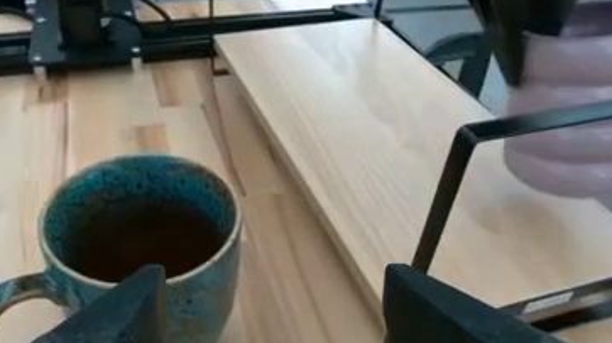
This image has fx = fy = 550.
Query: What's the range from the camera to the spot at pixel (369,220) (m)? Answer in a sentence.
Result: The scene depth at the spot at pixel (369,220) is 0.385 m.
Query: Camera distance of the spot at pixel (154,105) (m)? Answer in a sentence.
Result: The scene depth at the spot at pixel (154,105) is 0.558 m.
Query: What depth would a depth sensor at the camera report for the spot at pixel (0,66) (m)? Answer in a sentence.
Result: The spot at pixel (0,66) lies at roughly 0.570 m from the camera.
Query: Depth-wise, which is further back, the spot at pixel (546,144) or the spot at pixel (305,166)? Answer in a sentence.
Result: Between the spot at pixel (546,144) and the spot at pixel (305,166), the one lying at greater depth is the spot at pixel (305,166).
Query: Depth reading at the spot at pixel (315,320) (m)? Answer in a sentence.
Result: Relative to the camera, the spot at pixel (315,320) sits at a depth of 0.366 m.
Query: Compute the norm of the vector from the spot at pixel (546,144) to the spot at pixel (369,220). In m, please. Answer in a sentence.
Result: From the spot at pixel (546,144) to the spot at pixel (369,220) it is 0.117 m.
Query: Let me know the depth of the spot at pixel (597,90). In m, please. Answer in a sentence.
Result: From where the picture was taken, the spot at pixel (597,90) is about 0.320 m away.
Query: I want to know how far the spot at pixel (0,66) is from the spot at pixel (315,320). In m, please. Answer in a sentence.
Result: The distance from the spot at pixel (0,66) to the spot at pixel (315,320) is 0.454 m.
